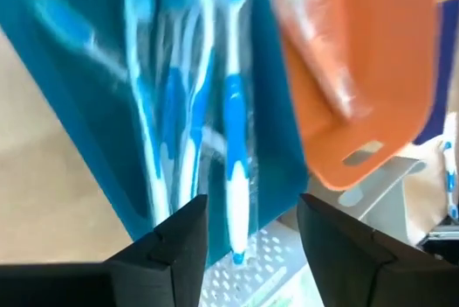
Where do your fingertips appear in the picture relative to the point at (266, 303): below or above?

Above

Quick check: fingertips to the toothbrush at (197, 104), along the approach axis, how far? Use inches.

2.7 inches

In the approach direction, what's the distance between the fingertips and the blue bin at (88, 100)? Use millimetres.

82 millimetres

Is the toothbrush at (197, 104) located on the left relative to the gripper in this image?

Yep

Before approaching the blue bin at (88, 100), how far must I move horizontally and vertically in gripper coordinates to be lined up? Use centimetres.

Left by 9.7 centimetres and up by 2.7 centimetres

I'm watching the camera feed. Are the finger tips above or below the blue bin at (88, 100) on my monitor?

Below

